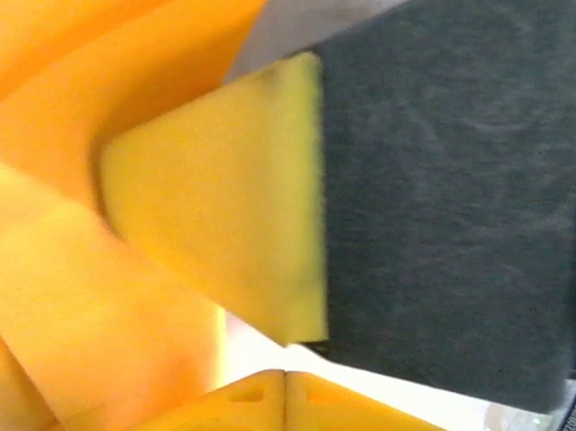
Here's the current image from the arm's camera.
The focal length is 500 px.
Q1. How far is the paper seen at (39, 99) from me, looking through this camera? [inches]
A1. Measured from the camera, the paper seen at (39, 99) is 2.7in away.

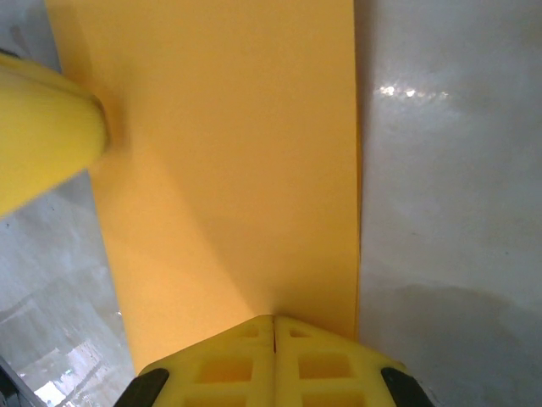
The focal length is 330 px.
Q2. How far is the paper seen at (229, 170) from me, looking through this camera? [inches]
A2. Measured from the camera, the paper seen at (229, 170) is 3.3in away.

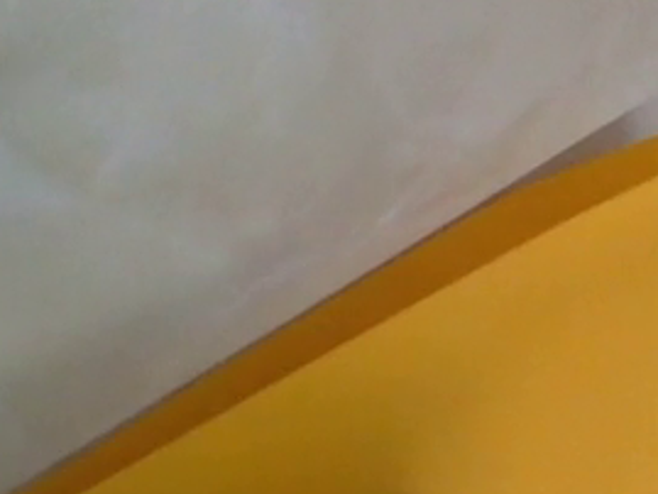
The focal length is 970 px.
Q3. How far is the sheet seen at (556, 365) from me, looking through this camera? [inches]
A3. Measured from the camera, the sheet seen at (556, 365) is 4.3in away.

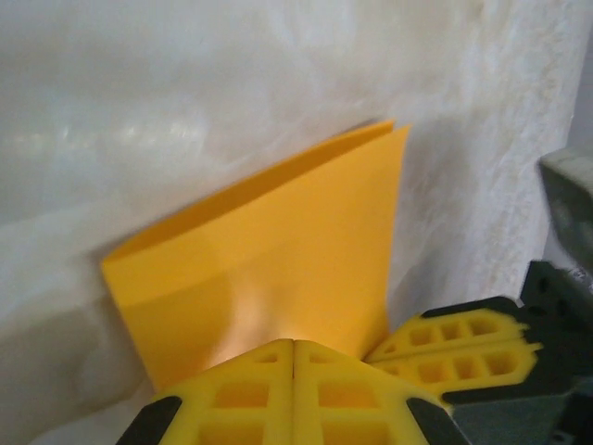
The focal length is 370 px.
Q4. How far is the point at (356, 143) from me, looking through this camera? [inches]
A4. Measured from the camera, the point at (356, 143) is 4.5in away.

